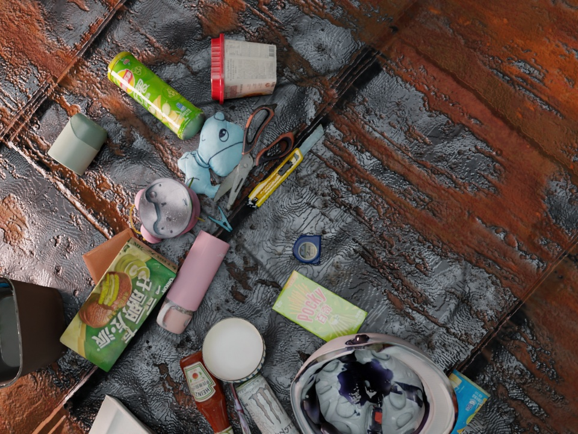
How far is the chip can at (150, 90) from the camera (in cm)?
111.9
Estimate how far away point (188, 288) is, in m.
1.019
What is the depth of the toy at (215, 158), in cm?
109.4
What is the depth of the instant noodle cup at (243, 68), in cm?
107.7
